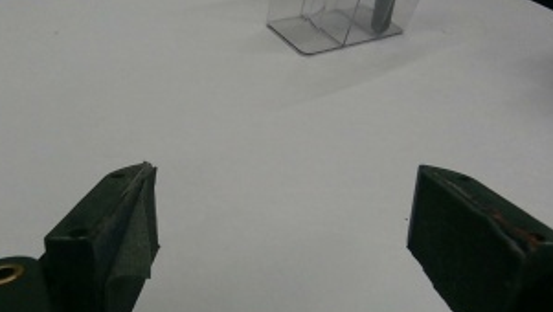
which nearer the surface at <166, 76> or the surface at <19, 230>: surface at <19, 230>
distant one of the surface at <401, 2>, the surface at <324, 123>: surface at <401, 2>
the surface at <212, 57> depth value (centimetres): 30.4
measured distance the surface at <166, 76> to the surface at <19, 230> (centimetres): 14.4
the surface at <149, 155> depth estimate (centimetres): 22.1
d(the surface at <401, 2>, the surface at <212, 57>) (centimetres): 17.4
